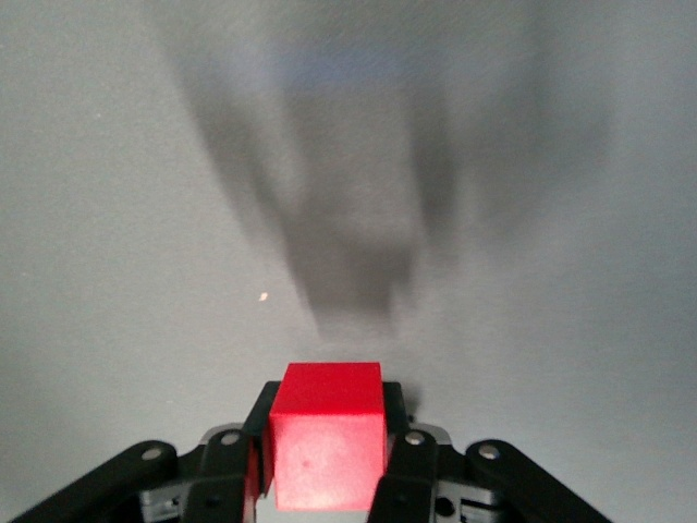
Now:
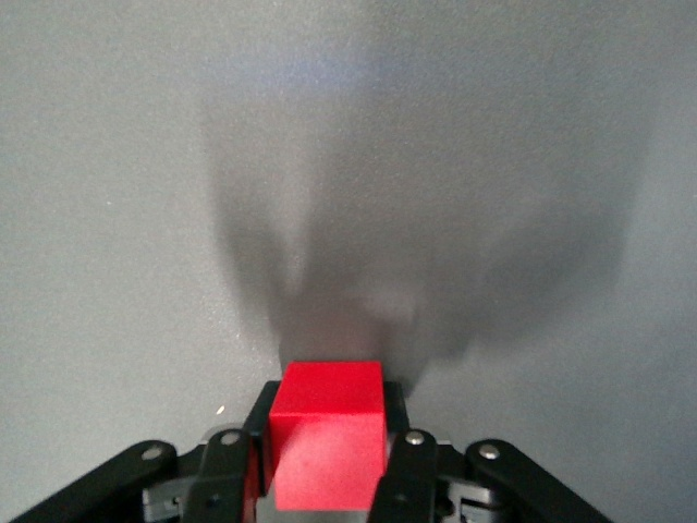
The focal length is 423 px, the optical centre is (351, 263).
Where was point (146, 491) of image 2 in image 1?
on the gripper
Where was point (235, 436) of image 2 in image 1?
on the gripper
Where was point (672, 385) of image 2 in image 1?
out of view
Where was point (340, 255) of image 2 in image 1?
[332, 108]
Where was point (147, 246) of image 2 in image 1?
[146, 150]
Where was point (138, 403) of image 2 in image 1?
[189, 307]
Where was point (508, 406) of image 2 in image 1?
[541, 231]
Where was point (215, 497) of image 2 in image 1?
on the gripper
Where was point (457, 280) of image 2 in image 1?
[460, 104]
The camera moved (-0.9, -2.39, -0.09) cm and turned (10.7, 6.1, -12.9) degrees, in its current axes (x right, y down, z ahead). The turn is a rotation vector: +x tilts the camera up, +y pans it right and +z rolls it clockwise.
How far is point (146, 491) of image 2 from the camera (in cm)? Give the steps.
Same point in image 1: it moves with the camera, so can't triangulate
Depth by eye ≈ 10.2 cm
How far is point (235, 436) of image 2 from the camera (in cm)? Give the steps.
Same point in image 1: it moves with the camera, so can't triangulate
Depth by eye ≈ 12.0 cm
